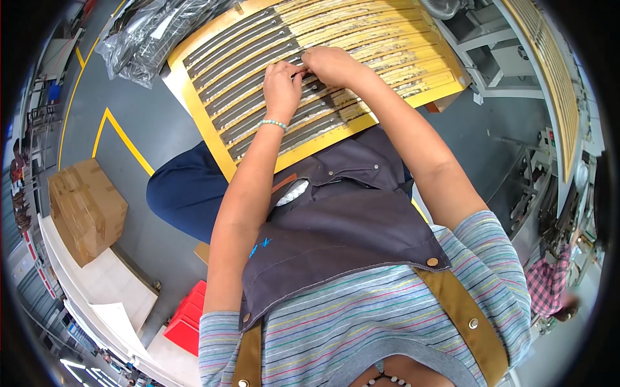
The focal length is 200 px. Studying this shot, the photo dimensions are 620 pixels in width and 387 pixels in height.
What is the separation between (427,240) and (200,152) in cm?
51.5

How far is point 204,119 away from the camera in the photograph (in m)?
0.390

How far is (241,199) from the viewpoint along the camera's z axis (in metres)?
0.289

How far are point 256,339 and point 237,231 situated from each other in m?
0.156

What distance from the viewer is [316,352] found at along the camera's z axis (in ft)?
0.469

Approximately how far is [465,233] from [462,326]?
0.119 meters

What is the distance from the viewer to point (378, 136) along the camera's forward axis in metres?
0.421

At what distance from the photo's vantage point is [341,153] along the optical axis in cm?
42.7

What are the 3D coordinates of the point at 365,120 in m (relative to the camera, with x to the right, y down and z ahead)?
(0.132, -0.182, 0.408)

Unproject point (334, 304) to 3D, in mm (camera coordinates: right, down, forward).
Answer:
(27, 103, 178)

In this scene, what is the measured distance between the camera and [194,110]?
0.382 metres

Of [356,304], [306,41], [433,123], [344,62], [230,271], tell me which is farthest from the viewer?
[433,123]

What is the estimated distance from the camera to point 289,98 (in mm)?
329

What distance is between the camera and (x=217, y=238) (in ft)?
0.868

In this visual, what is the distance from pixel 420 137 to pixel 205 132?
441mm

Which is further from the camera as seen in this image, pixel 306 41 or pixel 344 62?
pixel 306 41

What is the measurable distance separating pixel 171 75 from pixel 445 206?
65.5 centimetres

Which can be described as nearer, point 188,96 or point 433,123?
point 188,96

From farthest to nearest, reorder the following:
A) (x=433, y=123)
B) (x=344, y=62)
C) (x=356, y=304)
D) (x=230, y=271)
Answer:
(x=433, y=123), (x=344, y=62), (x=230, y=271), (x=356, y=304)

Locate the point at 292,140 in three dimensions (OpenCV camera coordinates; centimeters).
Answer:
(-3.2, -13.5, 42.2)

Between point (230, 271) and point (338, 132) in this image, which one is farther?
point (338, 132)

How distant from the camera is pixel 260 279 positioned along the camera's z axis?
0.180m

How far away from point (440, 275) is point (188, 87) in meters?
0.583
